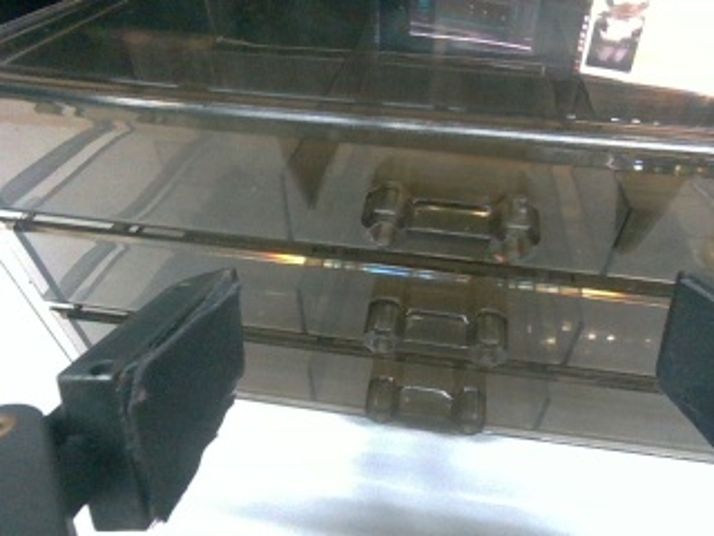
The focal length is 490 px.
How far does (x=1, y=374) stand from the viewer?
17.5 cm

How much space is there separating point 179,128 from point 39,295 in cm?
8.0

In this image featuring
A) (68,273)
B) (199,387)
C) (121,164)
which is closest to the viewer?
(199,387)

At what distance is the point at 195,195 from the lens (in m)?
0.112

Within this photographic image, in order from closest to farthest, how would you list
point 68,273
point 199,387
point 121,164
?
1. point 199,387
2. point 121,164
3. point 68,273

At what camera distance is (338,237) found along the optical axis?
0.112m

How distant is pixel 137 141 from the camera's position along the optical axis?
105 mm

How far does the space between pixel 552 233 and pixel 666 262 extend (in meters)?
0.026

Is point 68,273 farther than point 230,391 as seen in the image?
Yes

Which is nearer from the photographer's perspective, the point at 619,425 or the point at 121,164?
the point at 121,164

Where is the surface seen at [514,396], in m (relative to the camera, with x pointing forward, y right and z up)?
(0.137, 0.046, -0.037)

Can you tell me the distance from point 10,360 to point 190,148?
0.422 ft

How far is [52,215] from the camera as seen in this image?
12.4cm

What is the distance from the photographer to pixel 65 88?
0.332ft

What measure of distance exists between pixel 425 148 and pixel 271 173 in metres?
0.033

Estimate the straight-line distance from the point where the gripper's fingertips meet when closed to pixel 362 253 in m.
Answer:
0.021

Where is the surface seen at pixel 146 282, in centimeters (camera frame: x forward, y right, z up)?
(13.5, -5.6, -0.4)

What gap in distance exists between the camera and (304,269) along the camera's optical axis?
0.394 feet

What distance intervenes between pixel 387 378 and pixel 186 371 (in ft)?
0.258

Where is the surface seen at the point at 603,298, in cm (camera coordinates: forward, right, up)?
(10.8, 5.7, -0.7)

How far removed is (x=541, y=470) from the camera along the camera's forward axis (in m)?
0.143

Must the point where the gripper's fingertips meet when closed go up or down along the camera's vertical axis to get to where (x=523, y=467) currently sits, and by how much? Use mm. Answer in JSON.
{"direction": "down", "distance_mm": 53}

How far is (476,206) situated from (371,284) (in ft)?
0.114

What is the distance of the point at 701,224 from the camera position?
0.090 metres

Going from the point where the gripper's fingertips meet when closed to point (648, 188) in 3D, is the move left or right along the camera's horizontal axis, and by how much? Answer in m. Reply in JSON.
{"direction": "right", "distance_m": 0.037}

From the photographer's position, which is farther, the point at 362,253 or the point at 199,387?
the point at 362,253

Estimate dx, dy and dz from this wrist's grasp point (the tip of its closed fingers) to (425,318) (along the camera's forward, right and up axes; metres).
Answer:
(0.010, -0.002, -0.004)
